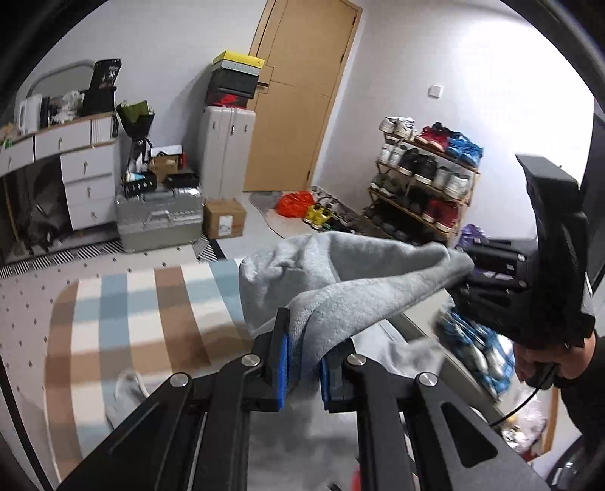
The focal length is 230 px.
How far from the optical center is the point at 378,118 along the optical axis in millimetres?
1629

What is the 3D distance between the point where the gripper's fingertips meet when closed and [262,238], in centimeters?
141.7

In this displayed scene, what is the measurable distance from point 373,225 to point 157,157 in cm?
149.4

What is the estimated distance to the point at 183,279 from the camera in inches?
17.87

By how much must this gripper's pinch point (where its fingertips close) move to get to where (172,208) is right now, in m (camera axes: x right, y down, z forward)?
(-0.693, -0.300, 0.959)

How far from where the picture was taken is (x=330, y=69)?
1710 mm

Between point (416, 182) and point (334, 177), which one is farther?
point (334, 177)

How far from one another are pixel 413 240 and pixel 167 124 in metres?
1.95

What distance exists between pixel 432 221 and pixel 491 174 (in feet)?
1.82

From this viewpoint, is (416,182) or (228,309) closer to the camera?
(228,309)

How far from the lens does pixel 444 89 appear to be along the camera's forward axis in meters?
1.10

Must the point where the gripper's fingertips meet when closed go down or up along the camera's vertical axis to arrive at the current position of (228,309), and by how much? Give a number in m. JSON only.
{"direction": "down", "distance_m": 0.064}

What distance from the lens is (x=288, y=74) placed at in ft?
5.14

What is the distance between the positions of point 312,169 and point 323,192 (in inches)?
14.30

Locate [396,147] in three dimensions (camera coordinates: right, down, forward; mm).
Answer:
(605, -703, 1278)

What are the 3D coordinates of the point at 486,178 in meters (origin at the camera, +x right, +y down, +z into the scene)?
(1.167, -0.500, 1.063)

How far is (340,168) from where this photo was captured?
6.861 feet

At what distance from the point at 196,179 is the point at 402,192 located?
1291mm

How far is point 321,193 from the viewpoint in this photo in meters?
2.14

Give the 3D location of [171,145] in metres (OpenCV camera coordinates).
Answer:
(-1.005, -0.870, 1.437)

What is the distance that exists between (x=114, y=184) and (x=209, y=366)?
1306 mm

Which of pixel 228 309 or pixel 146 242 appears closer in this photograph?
pixel 228 309

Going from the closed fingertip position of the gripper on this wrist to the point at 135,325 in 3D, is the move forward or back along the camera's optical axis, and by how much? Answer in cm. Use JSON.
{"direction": "forward", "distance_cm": 20.3}

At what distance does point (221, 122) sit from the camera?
1.16 meters

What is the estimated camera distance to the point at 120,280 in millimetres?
395

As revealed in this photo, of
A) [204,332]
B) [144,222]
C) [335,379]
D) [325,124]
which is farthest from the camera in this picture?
[325,124]

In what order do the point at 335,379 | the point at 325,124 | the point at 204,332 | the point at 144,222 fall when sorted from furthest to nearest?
1. the point at 325,124
2. the point at 144,222
3. the point at 204,332
4. the point at 335,379
